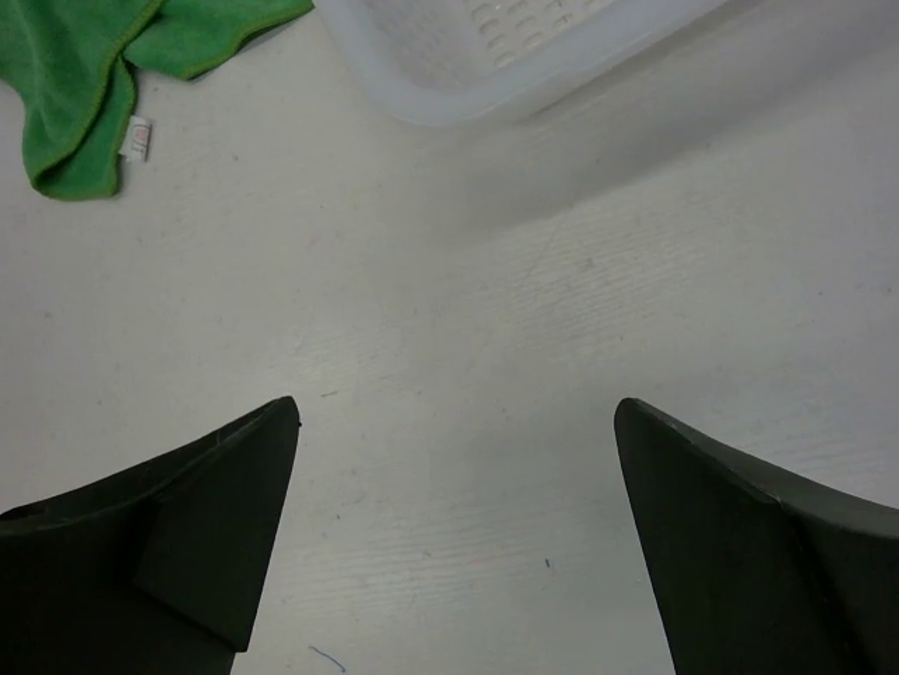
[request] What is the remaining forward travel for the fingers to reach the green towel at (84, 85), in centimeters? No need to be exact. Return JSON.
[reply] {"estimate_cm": 24}
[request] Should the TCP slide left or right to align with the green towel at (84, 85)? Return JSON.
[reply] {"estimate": "left"}
